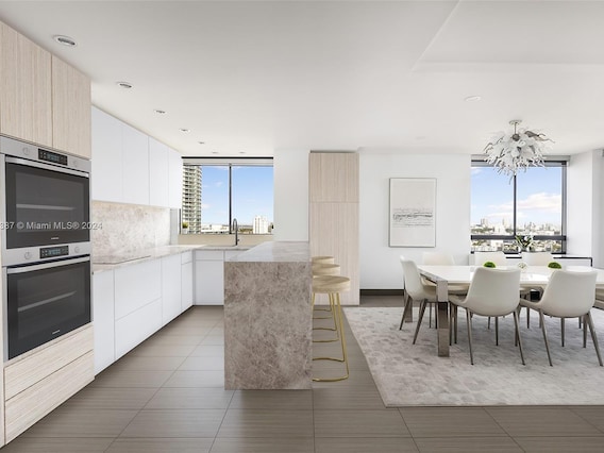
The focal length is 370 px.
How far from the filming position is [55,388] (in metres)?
2.55

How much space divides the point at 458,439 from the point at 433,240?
15.4 ft

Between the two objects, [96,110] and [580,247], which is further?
[580,247]

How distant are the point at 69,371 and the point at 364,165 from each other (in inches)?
207

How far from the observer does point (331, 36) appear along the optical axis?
2.33 meters

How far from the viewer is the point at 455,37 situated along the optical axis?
243 cm

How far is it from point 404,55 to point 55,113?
2477 millimetres

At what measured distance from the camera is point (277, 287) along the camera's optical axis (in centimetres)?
280

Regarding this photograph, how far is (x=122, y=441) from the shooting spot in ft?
7.21

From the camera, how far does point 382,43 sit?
2.41 m

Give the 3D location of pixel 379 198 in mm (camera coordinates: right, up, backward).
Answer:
(1388, 506, -6605)

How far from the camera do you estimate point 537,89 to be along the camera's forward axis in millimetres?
3283

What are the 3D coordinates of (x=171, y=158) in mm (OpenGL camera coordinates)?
(-1989, 1033, -5661)

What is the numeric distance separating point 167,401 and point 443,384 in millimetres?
2138

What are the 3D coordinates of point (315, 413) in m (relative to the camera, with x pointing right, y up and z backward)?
(0.09, -1.27, -2.51)

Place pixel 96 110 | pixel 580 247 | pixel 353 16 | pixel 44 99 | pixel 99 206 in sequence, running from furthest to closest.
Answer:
pixel 580 247
pixel 99 206
pixel 96 110
pixel 44 99
pixel 353 16

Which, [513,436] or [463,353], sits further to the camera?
[463,353]

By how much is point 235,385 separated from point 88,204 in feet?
6.05

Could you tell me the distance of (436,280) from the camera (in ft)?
12.3

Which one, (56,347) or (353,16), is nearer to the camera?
(353,16)

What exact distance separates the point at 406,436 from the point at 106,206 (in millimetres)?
4017

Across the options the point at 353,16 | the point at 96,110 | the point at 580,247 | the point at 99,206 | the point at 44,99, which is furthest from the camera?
the point at 580,247

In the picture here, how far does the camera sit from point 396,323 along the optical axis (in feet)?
15.5
